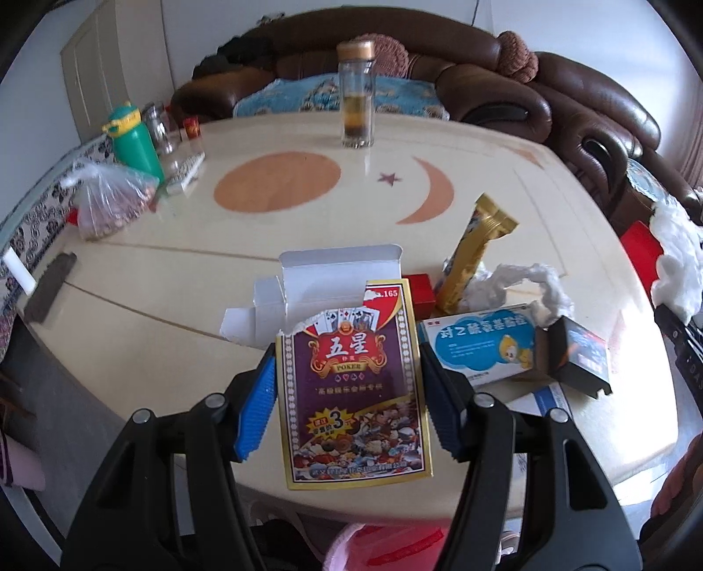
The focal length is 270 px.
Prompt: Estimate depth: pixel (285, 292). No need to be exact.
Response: 12cm, roughly.

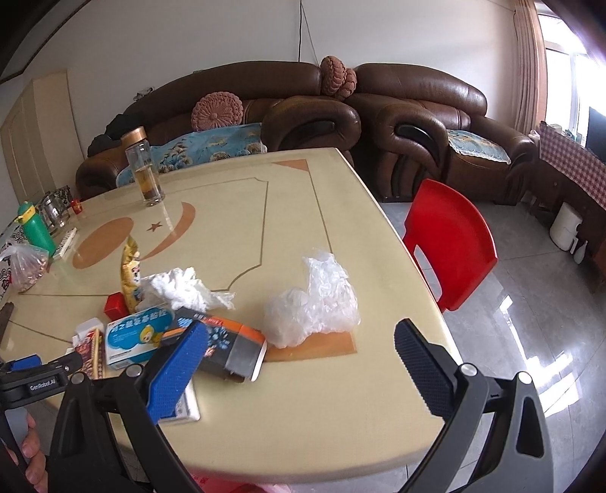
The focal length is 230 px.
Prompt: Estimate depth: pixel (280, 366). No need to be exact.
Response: 21cm, roughly.

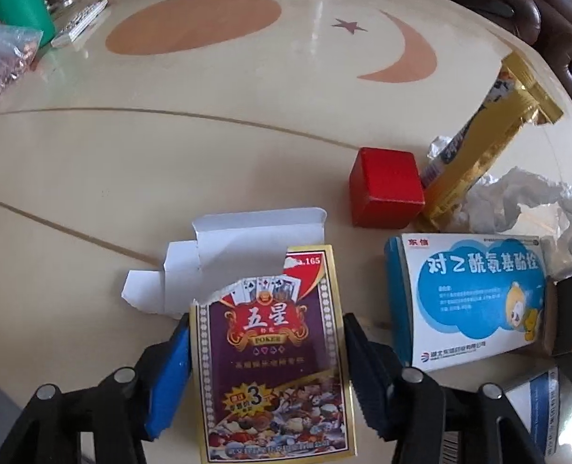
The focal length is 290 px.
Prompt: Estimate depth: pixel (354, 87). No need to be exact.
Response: 20cm, roughly.

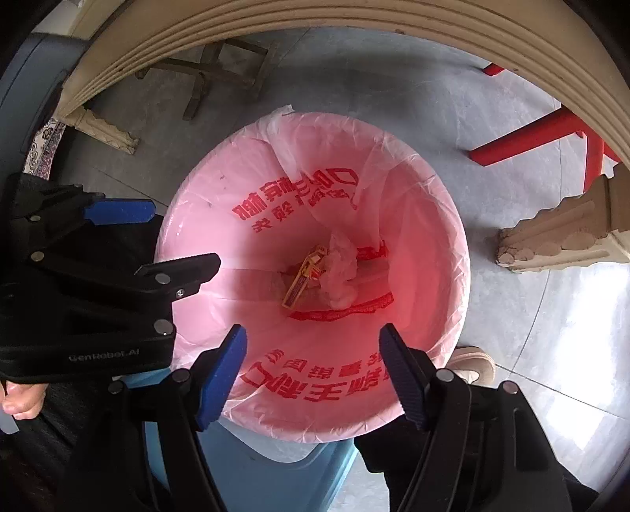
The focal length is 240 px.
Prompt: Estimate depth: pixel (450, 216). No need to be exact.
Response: 13cm, roughly.

